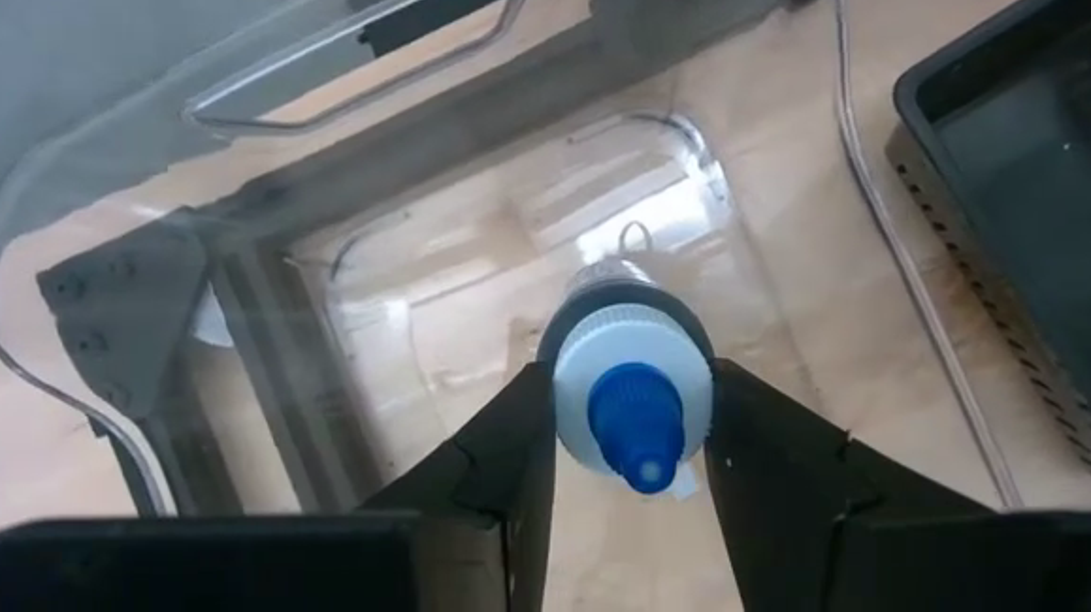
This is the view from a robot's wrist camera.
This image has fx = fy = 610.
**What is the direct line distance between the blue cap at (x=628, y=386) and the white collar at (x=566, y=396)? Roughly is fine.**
1 centimetre.

